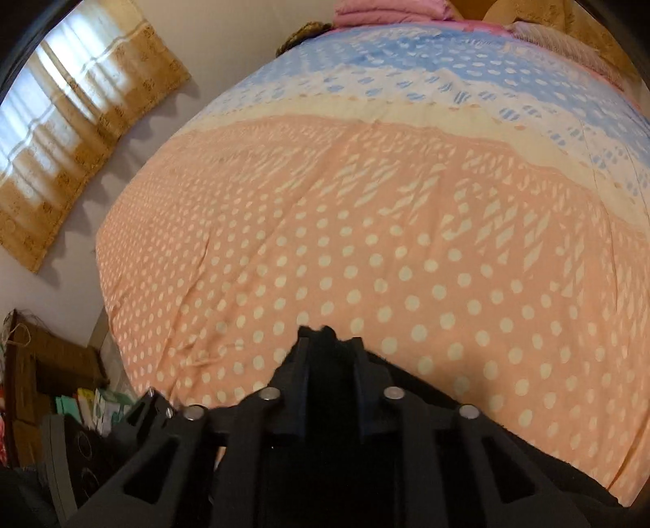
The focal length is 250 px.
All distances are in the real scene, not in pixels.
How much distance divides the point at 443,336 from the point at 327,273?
9.0cm

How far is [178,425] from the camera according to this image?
0.055 metres

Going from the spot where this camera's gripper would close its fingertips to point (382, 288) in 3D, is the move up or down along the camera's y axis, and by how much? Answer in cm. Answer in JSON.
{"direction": "up", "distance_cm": 3.1}

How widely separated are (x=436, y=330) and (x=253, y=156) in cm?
32.0

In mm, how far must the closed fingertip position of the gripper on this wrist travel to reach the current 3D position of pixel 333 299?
44

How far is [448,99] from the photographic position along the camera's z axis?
24.8cm

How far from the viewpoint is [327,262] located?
0.606ft

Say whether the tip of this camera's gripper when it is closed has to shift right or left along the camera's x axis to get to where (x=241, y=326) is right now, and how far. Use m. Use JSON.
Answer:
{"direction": "left", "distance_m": 0.067}

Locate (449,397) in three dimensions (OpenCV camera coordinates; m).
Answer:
(0.067, 0.064, 0.114)

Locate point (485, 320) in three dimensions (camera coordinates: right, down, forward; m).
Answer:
(0.094, 0.024, 0.126)

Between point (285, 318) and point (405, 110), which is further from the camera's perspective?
point (405, 110)

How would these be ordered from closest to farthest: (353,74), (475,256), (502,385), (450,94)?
(502,385) → (475,256) → (450,94) → (353,74)

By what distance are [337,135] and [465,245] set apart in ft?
0.690

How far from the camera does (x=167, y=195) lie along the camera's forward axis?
36.5 centimetres

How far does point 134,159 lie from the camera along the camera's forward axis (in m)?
1.072

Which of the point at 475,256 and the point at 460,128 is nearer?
the point at 475,256

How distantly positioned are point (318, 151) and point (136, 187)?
0.558 m

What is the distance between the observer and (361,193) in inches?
8.27

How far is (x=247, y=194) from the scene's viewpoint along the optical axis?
0.274m

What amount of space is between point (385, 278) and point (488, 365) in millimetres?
86

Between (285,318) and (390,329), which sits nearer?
(390,329)

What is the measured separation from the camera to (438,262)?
6.11 inches

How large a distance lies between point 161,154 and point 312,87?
18.67 inches

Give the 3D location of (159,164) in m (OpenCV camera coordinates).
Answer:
(-0.434, -0.299, 0.488)

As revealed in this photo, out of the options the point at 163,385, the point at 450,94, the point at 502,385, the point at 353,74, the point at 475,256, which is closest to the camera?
the point at 502,385

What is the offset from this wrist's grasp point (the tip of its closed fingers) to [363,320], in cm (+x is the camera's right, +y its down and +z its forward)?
(2.1, -1.1, 2.3)

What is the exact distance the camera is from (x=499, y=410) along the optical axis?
9.9cm
